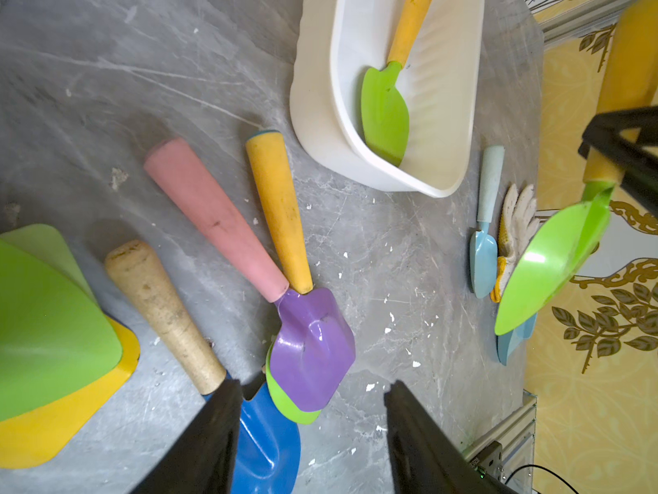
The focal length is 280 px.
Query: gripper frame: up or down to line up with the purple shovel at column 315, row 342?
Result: In the gripper's frame, the vertical direction toward the purple shovel at column 315, row 342 is down.
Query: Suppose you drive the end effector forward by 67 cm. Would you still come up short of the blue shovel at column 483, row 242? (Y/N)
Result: N
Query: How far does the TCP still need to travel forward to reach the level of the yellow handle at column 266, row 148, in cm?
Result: Still 11.5 cm.
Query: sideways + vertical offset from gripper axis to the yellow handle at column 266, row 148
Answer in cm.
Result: It's 2.5 cm to the left and 5.8 cm up in the gripper's frame.
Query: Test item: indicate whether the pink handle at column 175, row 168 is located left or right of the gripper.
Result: For the pink handle at column 175, row 168, it's left.
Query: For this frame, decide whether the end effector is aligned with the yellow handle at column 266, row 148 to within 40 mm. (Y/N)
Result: N
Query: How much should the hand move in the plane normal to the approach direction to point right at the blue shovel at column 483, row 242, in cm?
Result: To center the blue shovel at column 483, row 242 on the tool axis, the gripper moves 25.2 cm to the right and 9.2 cm down.
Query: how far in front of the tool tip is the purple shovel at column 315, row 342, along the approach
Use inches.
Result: About 3.0 in along the axis.
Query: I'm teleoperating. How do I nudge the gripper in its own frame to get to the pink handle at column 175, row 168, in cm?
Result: The hand-frame displacement from the fingertips to the pink handle at column 175, row 168 is 6.7 cm to the left, 5.5 cm up and 7.8 cm forward.
